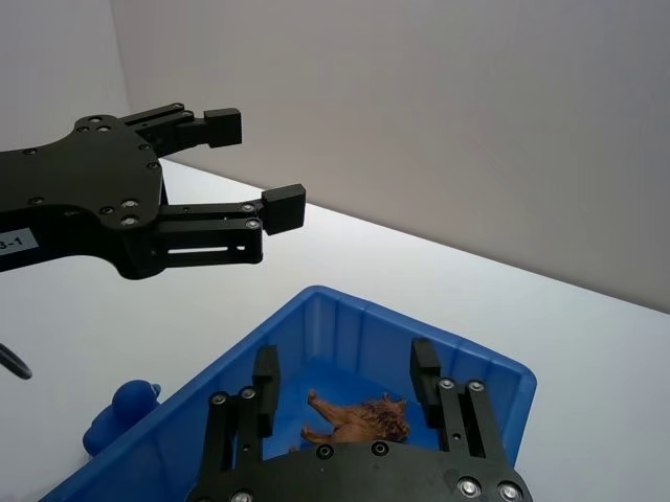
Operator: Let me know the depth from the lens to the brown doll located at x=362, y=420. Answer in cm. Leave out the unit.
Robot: 27.4
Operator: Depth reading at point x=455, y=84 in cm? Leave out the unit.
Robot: 48.2
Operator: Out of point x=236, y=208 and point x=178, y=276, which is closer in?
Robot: point x=236, y=208
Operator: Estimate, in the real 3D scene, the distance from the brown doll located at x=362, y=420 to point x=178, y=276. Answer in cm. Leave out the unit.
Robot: 29.2
